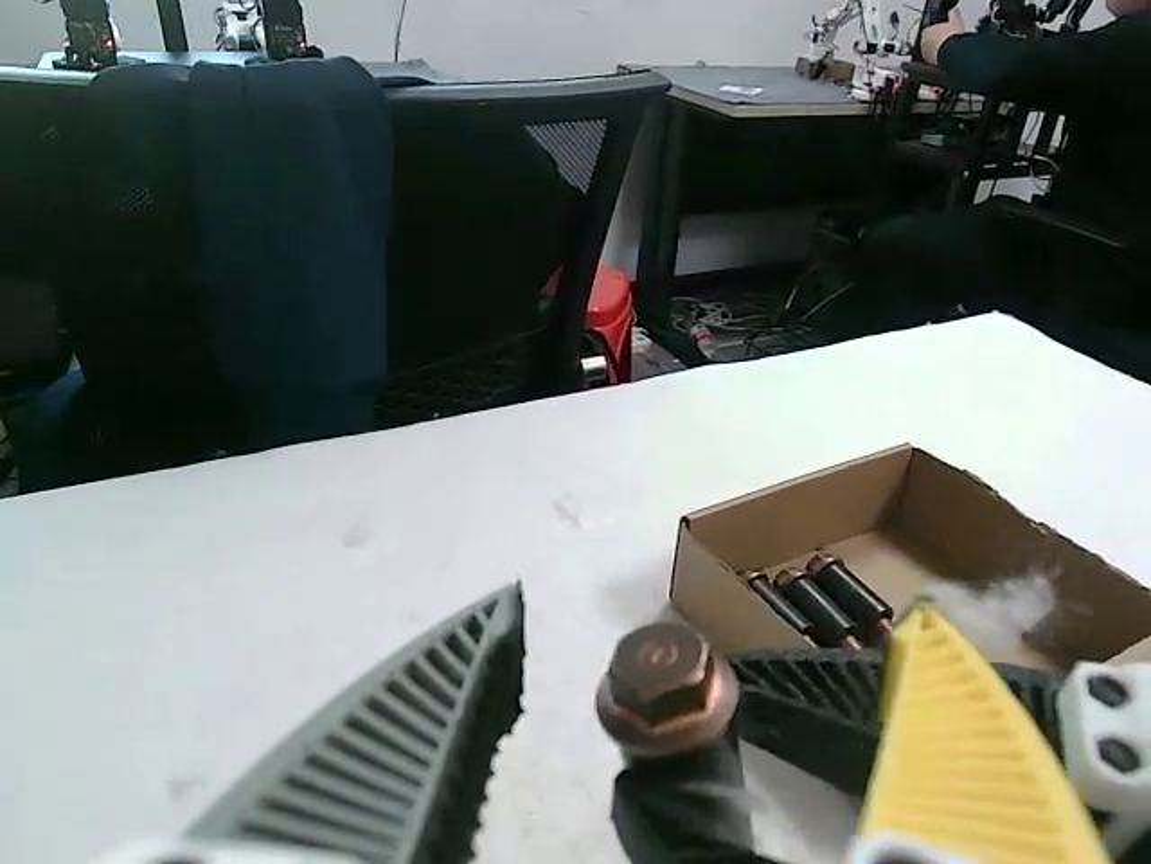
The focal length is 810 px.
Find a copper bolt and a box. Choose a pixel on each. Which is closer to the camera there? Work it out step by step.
Copper bolt: pixel (669, 692), depth ≈ 10.1 cm
Box: pixel (909, 521), depth ≈ 44.0 cm
Comparison: 10.1 < 44.0
Answer: copper bolt
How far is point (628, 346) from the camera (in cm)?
156.7
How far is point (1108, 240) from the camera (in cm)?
143.3
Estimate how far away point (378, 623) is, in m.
0.368
